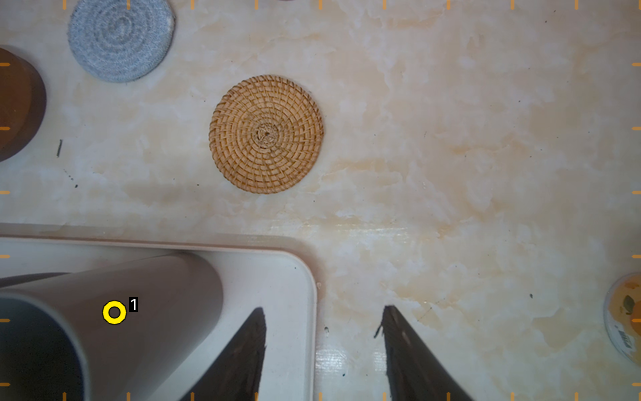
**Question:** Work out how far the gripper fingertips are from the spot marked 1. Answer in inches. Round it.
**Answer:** 4 in

